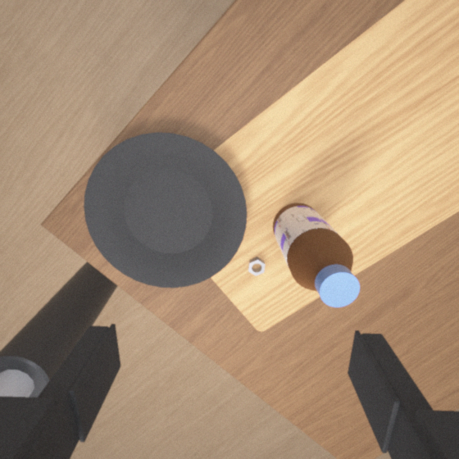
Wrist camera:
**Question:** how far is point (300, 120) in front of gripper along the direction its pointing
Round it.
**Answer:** 25 cm

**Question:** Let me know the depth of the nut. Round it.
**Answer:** 38 cm

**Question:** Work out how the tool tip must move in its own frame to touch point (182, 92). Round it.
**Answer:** left by 6 cm, up by 12 cm, forward by 25 cm

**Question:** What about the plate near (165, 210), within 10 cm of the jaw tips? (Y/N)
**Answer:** N

